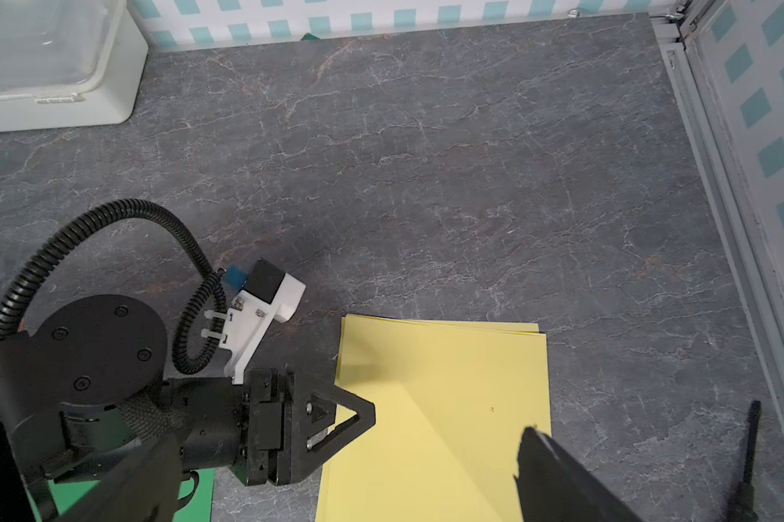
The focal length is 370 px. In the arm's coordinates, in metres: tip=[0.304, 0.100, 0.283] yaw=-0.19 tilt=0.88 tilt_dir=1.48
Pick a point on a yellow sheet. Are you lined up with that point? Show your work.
Yellow sheet: pixel (417, 510)
Spot straight below the gripper: (378, 442)
Offset right in the image ≈ 0.033 m
Offset up in the image ≈ -0.050 m
Image right, in the arm's axes = (cos(yaw), sin(yaw)) = (cos(-0.19), sin(-0.19)) = (0.982, -0.189)
Image up, in the arm's axes = (-sin(yaw), cos(yaw)) = (0.189, 0.982)
Move = offset right × image right + offset up × image up = 0.033 × (0.982, -0.189) + (-0.050) × (0.189, 0.982) = (0.023, -0.055) m
Goal = tip + move = (0.304, 0.100) + (0.023, -0.055) = (0.327, 0.045) m
Distance to move = √(0.023² + (-0.055)²) = 0.060 m
Lined up (within 0.02 m)? 0.060 ≥ 0.02, so no
